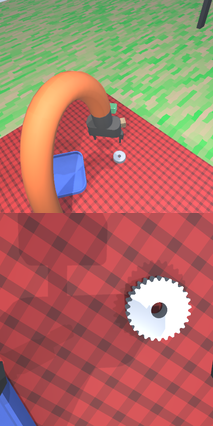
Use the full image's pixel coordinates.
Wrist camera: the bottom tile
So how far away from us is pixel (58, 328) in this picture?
24.5 centimetres

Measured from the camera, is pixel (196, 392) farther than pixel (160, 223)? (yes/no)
yes

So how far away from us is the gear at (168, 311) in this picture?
22.5 centimetres

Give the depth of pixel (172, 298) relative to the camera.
22.2 centimetres

